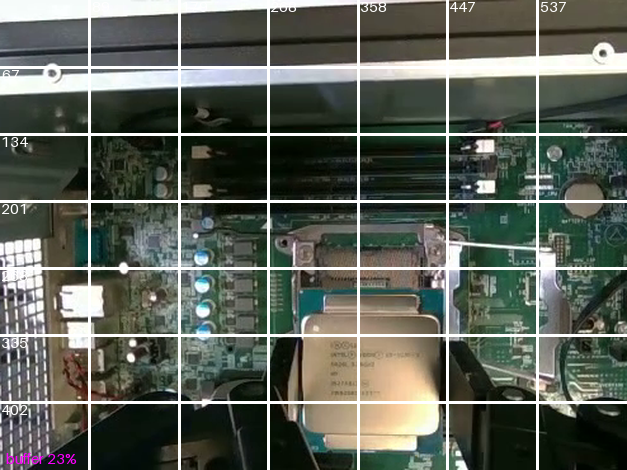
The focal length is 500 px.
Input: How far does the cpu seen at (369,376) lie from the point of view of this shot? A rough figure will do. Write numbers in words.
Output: six inches
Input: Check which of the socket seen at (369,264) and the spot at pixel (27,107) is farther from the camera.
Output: the socket seen at (369,264)
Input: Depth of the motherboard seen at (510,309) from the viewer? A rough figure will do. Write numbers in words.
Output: eleven inches
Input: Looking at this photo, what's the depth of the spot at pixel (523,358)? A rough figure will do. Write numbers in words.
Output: eleven inches
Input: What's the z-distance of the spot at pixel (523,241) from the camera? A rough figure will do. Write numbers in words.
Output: ten inches
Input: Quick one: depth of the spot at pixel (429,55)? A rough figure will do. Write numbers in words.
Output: five inches
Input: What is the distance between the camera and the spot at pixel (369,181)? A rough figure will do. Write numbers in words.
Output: eleven inches
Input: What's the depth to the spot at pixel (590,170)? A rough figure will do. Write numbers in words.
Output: ten inches
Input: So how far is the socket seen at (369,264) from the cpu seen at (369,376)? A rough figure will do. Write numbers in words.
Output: five inches
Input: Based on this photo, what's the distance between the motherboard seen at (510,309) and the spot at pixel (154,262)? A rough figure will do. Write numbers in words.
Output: eight inches
